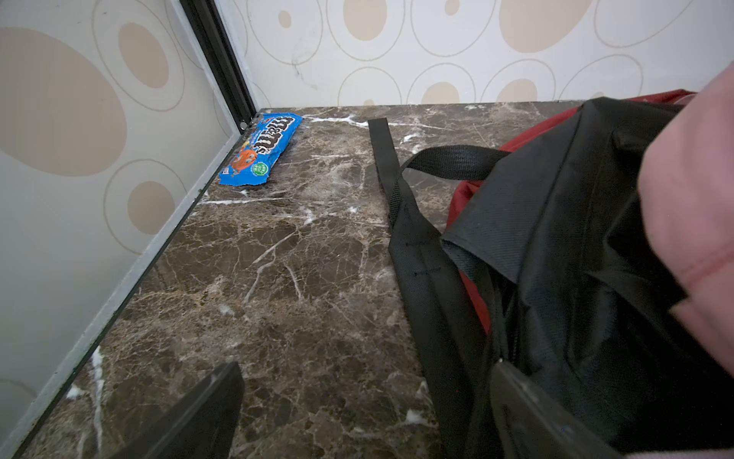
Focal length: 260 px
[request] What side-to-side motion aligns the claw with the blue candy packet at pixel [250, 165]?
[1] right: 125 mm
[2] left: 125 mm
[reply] [2]
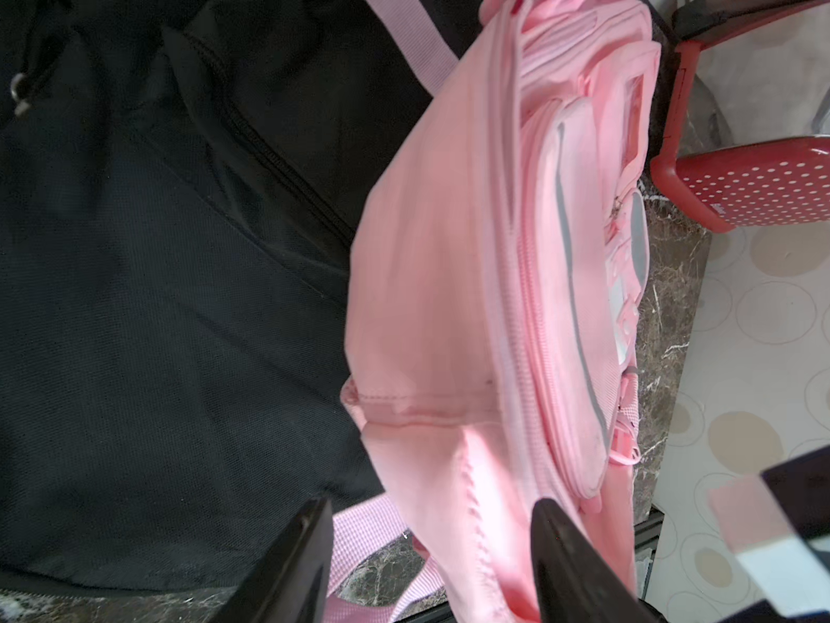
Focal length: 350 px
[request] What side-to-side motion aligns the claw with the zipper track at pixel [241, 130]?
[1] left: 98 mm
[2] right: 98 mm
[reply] [1]
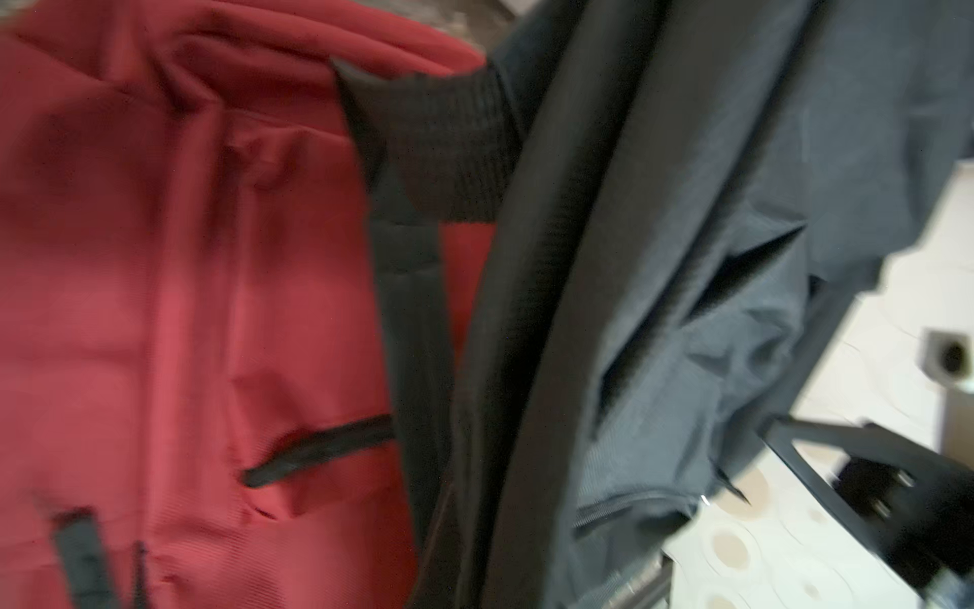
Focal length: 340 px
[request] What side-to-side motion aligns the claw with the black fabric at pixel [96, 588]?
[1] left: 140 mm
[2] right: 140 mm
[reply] [1]
